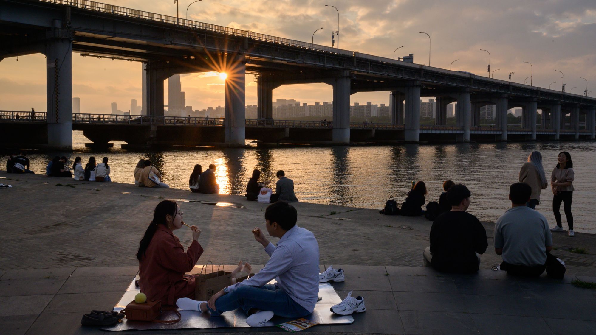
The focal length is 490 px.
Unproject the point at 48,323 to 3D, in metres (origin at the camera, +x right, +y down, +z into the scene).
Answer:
(-2.91, 1.82, 5.68)

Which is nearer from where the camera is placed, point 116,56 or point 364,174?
point 364,174

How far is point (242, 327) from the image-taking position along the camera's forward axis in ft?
18.4

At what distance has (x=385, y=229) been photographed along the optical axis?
40.0ft

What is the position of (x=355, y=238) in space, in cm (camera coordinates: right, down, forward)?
(130, 161, 1106)

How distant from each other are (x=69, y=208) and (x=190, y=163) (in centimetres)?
2759

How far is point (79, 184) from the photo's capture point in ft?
71.1

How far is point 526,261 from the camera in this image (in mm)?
7176

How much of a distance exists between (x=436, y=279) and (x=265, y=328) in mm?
3015

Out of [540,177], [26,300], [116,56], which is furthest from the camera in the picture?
[116,56]

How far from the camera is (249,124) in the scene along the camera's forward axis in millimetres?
77000

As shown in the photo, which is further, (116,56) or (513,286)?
(116,56)

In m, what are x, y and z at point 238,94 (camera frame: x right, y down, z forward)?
(-8.21, -10.12, 67.75)

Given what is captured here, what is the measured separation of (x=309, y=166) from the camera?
39812 mm

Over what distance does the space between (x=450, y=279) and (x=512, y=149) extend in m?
78.8

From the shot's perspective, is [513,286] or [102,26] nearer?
[513,286]

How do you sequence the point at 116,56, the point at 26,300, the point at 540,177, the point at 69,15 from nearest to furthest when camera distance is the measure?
1. the point at 26,300
2. the point at 540,177
3. the point at 69,15
4. the point at 116,56

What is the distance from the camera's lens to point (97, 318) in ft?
18.4

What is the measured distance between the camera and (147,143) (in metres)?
64.6

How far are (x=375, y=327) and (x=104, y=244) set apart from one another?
261 inches

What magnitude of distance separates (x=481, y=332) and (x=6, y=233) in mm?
10220

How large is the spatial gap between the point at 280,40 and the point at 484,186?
47353 mm

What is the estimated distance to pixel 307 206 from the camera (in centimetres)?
1647
